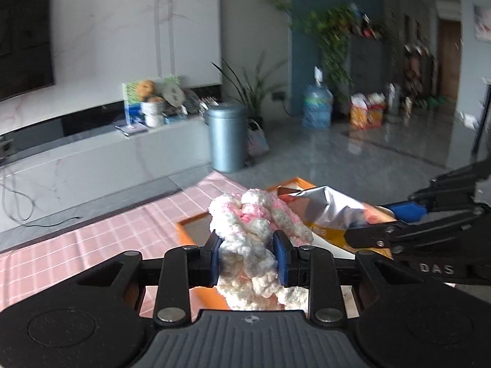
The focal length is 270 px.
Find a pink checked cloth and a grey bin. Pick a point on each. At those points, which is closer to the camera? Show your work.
Pink checked cloth: pixel (123, 233), depth ~ 46.3 cm
Grey bin: pixel (227, 121), depth ~ 153.3 cm
Comparison: 46.3 < 153.3
Closer: pink checked cloth
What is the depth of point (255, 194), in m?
0.145
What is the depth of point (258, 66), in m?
2.086
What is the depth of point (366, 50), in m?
2.482
